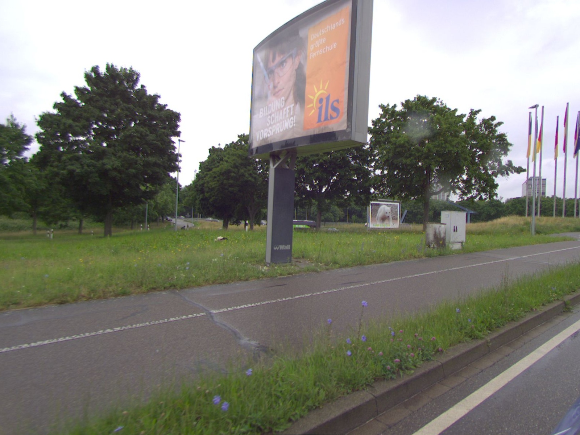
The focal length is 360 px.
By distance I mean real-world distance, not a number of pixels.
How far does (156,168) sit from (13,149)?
21.5 metres

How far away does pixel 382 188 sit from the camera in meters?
38.8

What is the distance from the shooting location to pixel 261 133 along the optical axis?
9180mm

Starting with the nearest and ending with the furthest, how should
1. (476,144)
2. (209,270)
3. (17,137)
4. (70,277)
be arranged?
(70,277), (209,270), (476,144), (17,137)

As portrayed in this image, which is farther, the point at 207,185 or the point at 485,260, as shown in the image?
the point at 207,185

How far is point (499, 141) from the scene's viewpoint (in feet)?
101

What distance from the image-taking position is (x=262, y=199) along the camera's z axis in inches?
1719

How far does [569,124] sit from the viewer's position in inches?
2266

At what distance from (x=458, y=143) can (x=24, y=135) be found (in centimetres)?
4520

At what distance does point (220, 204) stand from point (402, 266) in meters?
44.5

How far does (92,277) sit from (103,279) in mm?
211

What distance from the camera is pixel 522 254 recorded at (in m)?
12.0

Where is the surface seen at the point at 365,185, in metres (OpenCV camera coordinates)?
(7.54, -3.11, 35.54)

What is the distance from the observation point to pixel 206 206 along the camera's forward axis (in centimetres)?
5673

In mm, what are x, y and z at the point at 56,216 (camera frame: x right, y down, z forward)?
(-39679, -157, 63322)

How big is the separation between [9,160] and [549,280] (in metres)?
47.7

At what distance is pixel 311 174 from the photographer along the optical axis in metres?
34.6

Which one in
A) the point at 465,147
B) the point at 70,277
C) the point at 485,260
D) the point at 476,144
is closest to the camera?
the point at 70,277

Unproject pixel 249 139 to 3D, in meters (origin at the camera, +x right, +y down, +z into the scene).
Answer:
(-1.04, -1.97, 9.47)

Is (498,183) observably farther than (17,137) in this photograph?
No

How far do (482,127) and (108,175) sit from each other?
31.0 metres

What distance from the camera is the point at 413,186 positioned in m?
32.8
